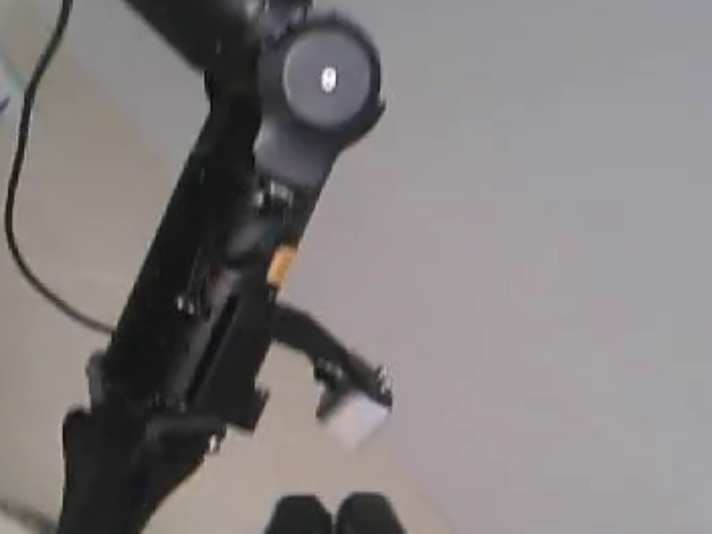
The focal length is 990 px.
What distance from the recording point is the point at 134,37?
5.159 ft

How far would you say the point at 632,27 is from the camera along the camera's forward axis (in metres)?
0.81

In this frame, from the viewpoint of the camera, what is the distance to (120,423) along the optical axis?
1.443 feet

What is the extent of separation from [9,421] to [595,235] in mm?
466

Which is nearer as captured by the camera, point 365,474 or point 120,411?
point 120,411

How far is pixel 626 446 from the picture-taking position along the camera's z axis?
0.74 meters

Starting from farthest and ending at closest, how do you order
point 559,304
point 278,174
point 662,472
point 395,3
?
point 395,3 → point 559,304 → point 662,472 → point 278,174

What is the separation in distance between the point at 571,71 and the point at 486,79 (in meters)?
0.10

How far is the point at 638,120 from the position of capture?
2.589 feet

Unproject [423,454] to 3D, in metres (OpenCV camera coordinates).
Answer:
(0.062, 0.171, 0.908)

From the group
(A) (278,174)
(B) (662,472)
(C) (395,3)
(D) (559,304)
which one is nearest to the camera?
(A) (278,174)

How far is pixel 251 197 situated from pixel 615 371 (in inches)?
17.08

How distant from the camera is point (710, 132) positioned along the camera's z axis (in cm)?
73.9

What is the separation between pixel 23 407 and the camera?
0.72 meters

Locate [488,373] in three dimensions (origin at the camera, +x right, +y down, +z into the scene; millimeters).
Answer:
(115, 92, 867)

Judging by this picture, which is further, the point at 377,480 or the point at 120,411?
the point at 377,480

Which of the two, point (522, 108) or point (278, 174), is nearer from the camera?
point (278, 174)

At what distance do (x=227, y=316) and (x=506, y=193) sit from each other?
50.3 cm

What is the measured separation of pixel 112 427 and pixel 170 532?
0.814 feet

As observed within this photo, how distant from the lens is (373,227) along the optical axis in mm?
1017

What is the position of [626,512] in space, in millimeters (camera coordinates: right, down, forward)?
(195, 178, 726)

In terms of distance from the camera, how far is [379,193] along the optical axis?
3.342ft

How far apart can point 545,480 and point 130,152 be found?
0.83m
